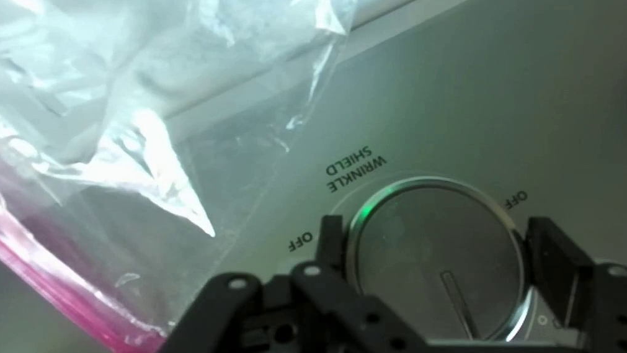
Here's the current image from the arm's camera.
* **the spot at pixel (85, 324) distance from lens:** 0.15 m
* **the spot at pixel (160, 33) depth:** 0.17 m
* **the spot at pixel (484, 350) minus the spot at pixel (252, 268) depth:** -0.08 m
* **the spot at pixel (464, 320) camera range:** 0.14 m
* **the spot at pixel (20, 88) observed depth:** 0.14 m
